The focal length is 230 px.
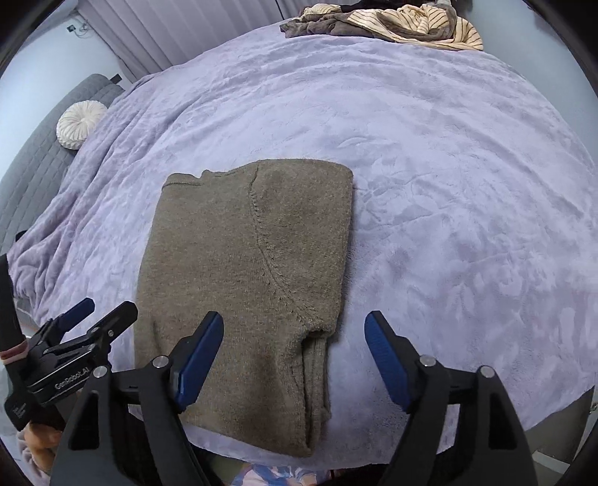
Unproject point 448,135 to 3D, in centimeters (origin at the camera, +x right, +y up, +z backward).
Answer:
(20.8, 16.0, -22.3)

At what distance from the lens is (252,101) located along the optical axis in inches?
15.44

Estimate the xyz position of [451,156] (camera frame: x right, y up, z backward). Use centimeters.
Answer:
(19.1, 11.9, -21.0)

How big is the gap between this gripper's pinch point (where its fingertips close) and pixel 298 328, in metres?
0.031

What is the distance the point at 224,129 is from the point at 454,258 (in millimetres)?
425

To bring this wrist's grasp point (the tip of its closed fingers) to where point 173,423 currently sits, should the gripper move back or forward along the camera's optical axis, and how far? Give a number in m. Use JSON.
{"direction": "back", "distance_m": 0.082}

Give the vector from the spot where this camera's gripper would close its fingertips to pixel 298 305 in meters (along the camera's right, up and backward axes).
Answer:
(0.003, 0.001, -0.034)

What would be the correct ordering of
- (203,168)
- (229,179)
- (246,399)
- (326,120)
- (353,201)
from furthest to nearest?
(203,168)
(326,120)
(229,179)
(353,201)
(246,399)

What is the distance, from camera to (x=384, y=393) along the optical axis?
133mm

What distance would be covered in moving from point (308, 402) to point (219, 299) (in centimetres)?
10.7

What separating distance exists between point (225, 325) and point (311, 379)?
78 mm

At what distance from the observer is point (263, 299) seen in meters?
0.173

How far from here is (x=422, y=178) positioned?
7.95 inches

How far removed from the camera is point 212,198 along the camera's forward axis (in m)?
0.240

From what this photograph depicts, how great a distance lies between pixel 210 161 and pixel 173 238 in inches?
7.51

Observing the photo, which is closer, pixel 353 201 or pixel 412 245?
pixel 412 245

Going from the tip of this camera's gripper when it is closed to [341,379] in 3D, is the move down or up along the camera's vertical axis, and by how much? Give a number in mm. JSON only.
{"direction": "down", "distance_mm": 53}

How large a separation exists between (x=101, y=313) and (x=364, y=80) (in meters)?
0.618

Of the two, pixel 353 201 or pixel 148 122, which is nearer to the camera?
pixel 353 201

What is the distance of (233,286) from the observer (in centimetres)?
18.4

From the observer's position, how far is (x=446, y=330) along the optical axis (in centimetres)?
13.8

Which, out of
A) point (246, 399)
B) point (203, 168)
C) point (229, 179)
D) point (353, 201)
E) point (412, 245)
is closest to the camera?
point (246, 399)

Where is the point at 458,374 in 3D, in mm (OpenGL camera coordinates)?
(66, -47, -65)

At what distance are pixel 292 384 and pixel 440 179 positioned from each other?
0.238 m

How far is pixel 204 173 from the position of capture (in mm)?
297

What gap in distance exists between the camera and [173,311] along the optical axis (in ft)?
0.610

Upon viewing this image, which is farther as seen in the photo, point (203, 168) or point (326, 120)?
point (203, 168)
